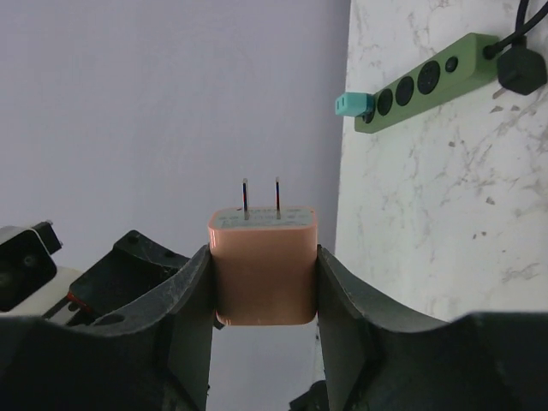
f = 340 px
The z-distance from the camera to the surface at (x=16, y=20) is 55 centimetres.
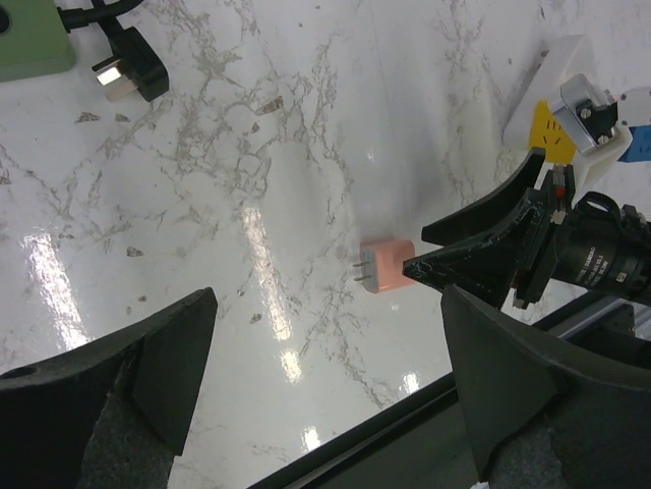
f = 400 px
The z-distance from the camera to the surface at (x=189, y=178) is 29 centimetres.
